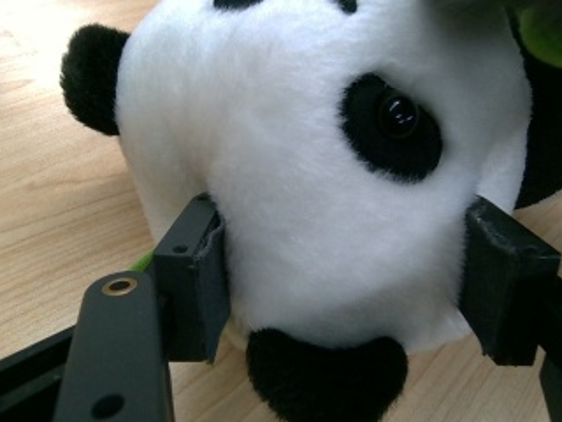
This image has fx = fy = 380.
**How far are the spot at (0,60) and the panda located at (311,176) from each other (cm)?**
18.2 cm

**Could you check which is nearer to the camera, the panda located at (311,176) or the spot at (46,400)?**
the spot at (46,400)

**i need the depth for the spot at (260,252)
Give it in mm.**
96 mm

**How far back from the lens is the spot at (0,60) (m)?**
0.185 m

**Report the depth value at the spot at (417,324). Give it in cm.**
9.9 cm

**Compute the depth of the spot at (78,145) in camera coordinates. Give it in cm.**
16.8 cm

